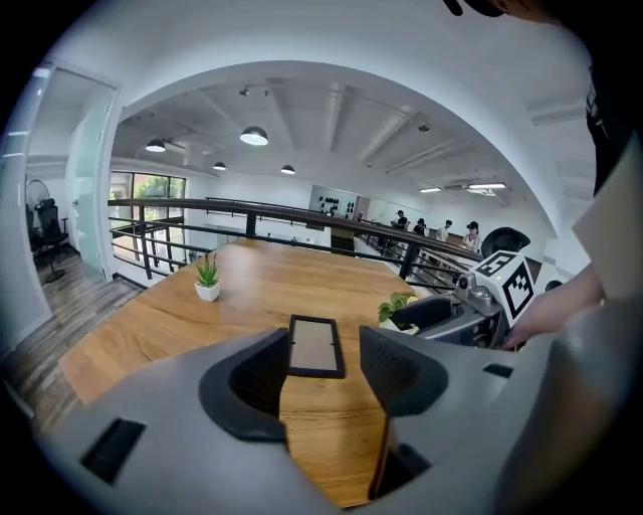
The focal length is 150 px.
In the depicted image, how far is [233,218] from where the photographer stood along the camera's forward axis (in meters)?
5.553

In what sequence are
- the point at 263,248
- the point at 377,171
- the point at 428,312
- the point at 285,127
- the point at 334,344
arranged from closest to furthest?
the point at 428,312
the point at 334,344
the point at 263,248
the point at 285,127
the point at 377,171

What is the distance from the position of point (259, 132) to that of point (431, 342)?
308.4cm

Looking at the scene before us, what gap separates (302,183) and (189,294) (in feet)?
19.329

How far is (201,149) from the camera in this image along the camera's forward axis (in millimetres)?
3419

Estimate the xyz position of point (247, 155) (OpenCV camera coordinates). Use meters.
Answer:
(-2.756, -3.692, 4.715)

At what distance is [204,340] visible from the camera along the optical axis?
0.231 meters

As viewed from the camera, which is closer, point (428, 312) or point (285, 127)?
point (428, 312)

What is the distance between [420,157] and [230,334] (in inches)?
209.37

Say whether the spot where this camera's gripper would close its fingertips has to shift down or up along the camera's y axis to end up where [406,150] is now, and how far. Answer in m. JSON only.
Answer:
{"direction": "up", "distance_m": 3.092}

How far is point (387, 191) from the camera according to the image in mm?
5509

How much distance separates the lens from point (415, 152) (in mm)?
3470

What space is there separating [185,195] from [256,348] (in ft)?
21.658

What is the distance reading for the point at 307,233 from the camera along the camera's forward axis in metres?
5.900

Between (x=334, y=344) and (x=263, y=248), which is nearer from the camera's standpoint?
(x=334, y=344)

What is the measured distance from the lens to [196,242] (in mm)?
4361

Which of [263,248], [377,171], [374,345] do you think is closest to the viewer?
[374,345]

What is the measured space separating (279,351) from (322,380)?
21.7 cm

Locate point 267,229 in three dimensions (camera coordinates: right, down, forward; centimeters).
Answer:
(-219.4, -100.3, 591.5)

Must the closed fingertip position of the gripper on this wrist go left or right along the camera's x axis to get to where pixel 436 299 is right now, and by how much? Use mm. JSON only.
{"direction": "right", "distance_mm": 173}

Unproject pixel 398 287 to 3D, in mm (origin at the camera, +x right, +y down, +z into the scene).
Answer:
(368, 157, 673)

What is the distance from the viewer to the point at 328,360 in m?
0.254

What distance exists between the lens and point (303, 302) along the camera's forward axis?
437 mm

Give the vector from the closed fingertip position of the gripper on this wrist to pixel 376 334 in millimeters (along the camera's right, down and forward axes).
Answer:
(24, -6, -30)

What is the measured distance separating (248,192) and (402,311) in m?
6.612

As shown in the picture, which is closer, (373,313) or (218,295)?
(218,295)

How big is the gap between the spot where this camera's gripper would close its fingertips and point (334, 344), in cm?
23.2
